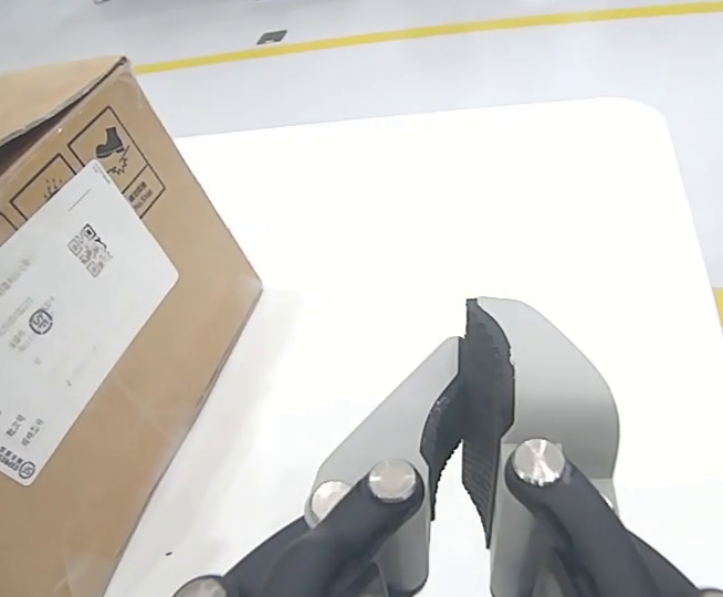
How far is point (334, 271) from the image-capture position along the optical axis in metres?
0.390

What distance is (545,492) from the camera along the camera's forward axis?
7.6 centimetres

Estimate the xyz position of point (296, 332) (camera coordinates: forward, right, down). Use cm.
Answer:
(35.9, -4.3, 2.3)

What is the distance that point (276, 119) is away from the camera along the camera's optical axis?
1914 mm

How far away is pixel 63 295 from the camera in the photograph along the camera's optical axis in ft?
0.837

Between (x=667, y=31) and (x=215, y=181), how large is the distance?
1.865m

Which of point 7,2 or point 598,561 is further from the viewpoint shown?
point 7,2

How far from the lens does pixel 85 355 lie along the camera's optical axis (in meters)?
0.265

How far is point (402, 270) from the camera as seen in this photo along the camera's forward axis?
0.371 m

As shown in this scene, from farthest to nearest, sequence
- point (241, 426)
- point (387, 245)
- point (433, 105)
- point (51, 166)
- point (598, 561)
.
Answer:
point (433, 105) > point (387, 245) > point (241, 426) > point (51, 166) > point (598, 561)

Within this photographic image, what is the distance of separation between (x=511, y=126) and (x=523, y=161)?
0.054 metres

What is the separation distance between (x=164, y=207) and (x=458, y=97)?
1.596 meters

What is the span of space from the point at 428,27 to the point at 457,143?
1928 millimetres

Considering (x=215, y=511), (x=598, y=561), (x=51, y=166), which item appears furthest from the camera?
(x=215, y=511)

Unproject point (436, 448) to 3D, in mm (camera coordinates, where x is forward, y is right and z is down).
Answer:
(98, 13, 28)

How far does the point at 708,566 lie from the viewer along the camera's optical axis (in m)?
0.192

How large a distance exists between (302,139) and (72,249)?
302mm

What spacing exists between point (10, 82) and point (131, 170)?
6.7 centimetres

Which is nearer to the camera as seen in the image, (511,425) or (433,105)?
(511,425)

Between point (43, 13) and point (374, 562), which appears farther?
point (43, 13)

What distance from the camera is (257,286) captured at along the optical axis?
0.384 m

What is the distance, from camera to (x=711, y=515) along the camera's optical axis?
0.672 feet

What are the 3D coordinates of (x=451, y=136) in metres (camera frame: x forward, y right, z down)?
(0.466, 0.074, -0.140)
